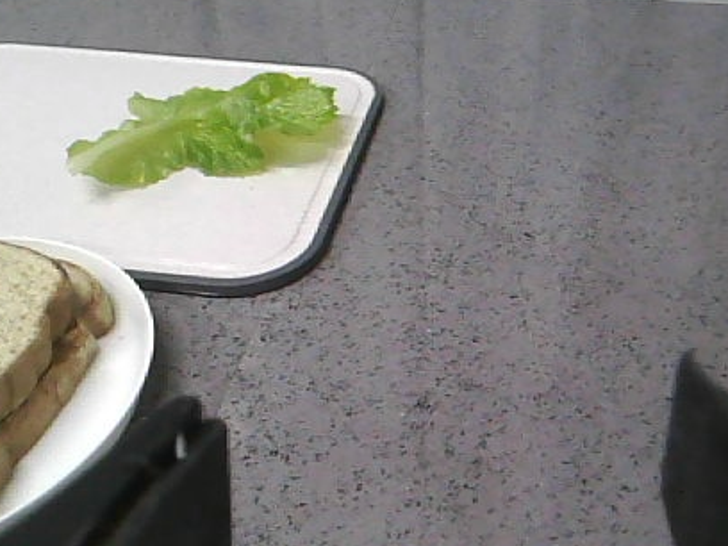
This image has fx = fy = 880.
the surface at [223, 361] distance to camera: 15.6 inches
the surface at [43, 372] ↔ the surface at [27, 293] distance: 1.4 inches
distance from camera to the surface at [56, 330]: 14.6 inches
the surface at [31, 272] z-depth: 15.2 inches
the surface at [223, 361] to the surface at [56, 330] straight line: 2.7 inches
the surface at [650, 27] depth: 26.6 inches
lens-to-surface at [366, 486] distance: 13.4 inches
